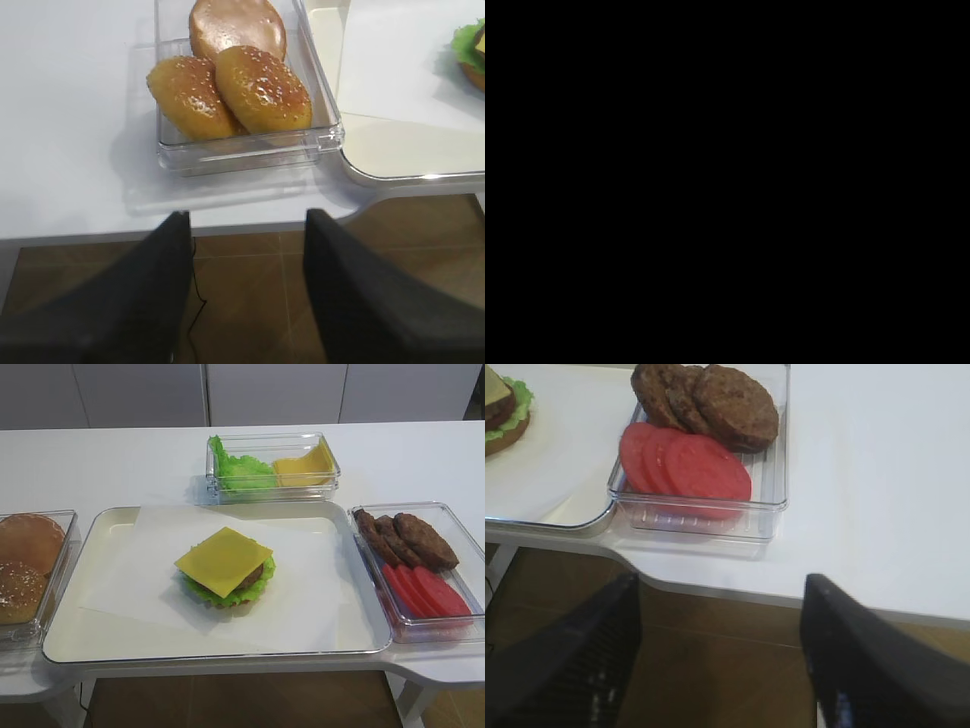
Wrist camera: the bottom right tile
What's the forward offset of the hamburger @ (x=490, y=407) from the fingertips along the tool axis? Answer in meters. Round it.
Close to 0.27 m.

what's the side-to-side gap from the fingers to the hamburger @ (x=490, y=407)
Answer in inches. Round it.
Around 8 in to the left.

